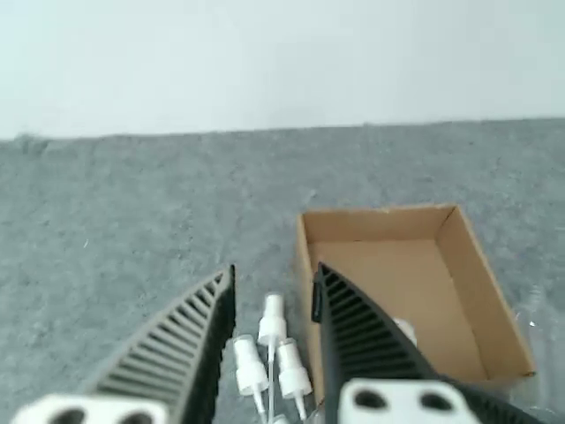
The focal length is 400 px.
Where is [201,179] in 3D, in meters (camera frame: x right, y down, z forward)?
(-0.096, -0.043, 0.474)

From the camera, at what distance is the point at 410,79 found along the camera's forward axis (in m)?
0.538

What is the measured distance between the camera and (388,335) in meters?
0.093

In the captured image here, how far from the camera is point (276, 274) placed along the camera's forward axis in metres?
0.398

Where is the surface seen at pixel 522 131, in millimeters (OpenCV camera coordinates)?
(315, -111, 525)

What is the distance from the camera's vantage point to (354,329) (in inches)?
3.75

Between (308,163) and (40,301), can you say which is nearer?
(40,301)

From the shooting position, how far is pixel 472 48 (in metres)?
0.510

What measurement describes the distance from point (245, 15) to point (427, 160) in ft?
0.910

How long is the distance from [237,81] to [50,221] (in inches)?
10.98

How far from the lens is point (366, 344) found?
0.091 meters

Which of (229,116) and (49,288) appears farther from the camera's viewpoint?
(229,116)

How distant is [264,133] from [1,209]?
312 millimetres

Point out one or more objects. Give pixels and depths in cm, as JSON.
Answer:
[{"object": "spray tops", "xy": [268, 352], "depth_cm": 33.3}, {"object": "box", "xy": [401, 265], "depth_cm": 40.6}]

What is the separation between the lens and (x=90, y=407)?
0.071 meters

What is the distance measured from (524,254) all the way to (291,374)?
28.0 cm

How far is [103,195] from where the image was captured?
1.491ft
